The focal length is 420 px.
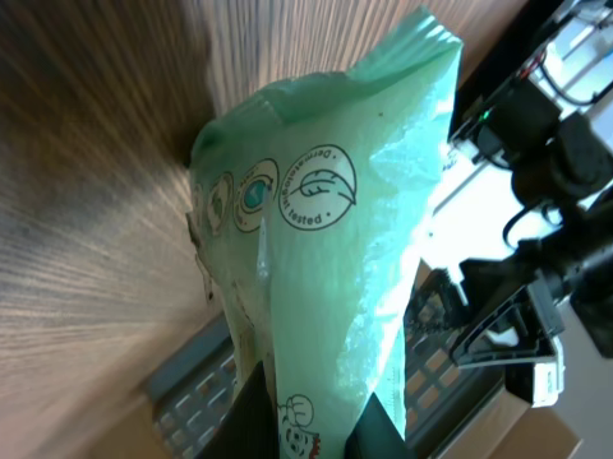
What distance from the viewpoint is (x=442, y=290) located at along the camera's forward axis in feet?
1.38

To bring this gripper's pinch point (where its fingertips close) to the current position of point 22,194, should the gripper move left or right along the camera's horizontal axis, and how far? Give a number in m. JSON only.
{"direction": "left", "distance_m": 0.054}

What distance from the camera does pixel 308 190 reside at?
0.07 m

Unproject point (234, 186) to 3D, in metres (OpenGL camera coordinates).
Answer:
(-0.015, 0.009, -0.086)

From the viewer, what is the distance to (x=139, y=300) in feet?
0.64

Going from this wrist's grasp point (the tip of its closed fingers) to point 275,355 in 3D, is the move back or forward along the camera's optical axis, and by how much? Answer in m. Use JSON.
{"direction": "back", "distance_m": 0.024}

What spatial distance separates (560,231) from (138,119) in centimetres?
41.4

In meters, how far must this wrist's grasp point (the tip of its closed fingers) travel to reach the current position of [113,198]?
0.07

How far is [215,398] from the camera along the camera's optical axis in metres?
0.47

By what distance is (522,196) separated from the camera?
423 millimetres

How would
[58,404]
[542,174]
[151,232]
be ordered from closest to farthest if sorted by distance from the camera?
1. [151,232]
2. [58,404]
3. [542,174]

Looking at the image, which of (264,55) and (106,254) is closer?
(264,55)

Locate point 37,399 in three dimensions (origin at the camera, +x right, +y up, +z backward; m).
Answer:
(-0.134, -0.085, -0.206)

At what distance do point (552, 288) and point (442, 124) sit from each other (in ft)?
1.15

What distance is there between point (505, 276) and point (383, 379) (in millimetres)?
303

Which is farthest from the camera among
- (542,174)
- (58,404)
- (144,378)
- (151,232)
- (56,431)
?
(144,378)

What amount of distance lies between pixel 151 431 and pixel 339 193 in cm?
51.2

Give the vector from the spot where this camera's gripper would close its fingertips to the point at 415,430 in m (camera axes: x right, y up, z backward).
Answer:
(0.119, -0.186, -0.357)

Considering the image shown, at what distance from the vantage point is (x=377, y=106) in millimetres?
68

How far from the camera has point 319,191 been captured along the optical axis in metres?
0.07

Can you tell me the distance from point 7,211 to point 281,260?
54 millimetres

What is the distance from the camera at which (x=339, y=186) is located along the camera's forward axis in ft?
0.22

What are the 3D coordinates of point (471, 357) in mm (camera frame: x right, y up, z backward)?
(127, -98, -315)

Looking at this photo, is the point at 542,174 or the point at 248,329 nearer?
the point at 248,329

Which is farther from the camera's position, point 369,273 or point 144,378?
point 144,378

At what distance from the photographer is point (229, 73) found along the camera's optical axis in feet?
0.31

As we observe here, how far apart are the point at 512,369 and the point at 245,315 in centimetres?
37.8
